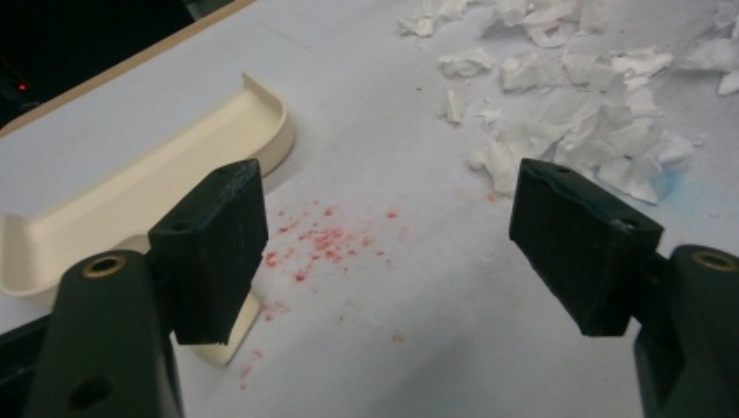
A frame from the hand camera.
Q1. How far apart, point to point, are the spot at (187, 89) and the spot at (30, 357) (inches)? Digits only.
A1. 11.6

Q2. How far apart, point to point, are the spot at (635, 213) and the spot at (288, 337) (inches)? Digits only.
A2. 5.0

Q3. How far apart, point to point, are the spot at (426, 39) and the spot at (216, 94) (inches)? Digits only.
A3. 6.5

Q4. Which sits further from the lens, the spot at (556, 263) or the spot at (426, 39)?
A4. spot at (426, 39)

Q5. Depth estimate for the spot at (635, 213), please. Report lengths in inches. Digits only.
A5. 3.0

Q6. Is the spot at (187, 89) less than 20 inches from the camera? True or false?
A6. true

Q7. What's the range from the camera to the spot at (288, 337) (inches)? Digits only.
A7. 6.1

